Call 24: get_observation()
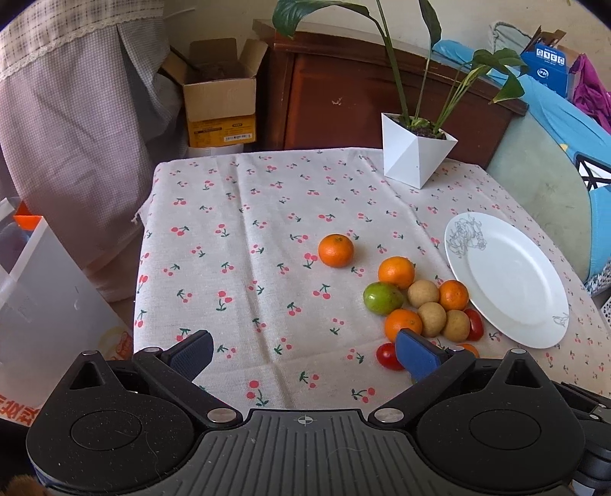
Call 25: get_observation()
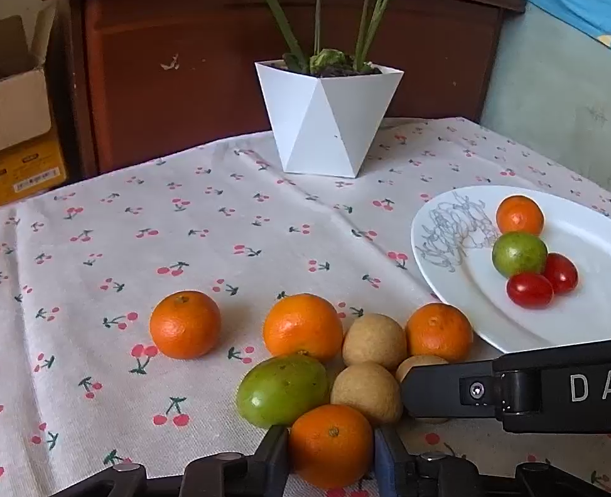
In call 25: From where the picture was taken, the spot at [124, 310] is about 21.9 cm away.
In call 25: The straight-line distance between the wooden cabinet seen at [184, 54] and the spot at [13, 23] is 43.8 cm.
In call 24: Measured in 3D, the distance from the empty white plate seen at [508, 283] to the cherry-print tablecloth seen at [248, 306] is 28.5 cm.
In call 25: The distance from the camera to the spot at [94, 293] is 22.7 cm.
